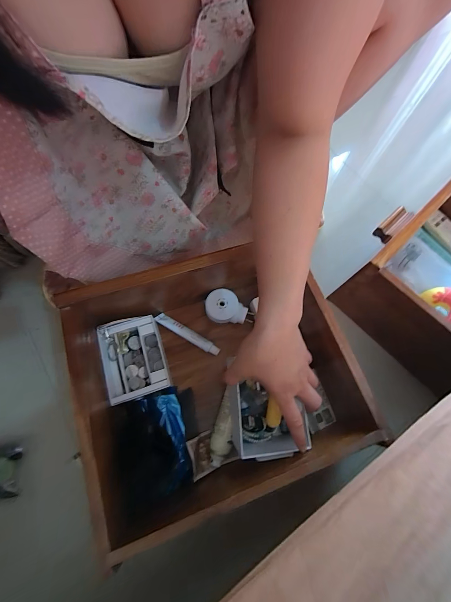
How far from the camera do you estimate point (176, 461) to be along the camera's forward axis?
1.084ft

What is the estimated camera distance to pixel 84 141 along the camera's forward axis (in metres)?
0.276

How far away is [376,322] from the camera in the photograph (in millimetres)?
452

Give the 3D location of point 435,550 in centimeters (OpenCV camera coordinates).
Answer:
(12.5, 14.8, 15.1)

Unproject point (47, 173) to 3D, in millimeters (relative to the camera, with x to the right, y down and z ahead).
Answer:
(-166, -119, 236)

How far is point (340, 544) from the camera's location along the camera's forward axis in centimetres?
19.1

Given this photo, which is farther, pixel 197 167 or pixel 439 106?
pixel 439 106

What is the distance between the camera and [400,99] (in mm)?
1497

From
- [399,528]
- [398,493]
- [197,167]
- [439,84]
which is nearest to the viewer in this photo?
[399,528]

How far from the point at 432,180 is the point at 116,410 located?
6.381ft

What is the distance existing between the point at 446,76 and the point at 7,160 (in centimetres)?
201.0

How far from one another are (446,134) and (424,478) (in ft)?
6.203

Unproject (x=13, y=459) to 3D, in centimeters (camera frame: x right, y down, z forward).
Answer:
(-30.6, 22.8, 36.5)

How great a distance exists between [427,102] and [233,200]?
1734 millimetres

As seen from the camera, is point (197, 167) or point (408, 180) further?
point (408, 180)

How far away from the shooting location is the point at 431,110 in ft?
4.602

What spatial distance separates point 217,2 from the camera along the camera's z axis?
0.570 feet

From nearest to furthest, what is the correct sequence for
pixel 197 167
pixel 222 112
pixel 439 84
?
pixel 222 112, pixel 197 167, pixel 439 84

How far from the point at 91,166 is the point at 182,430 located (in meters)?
0.367

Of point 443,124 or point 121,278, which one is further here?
point 443,124

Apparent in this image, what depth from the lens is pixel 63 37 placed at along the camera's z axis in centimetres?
16.3

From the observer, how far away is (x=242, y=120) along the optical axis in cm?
30.6

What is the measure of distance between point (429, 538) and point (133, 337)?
0.379 meters
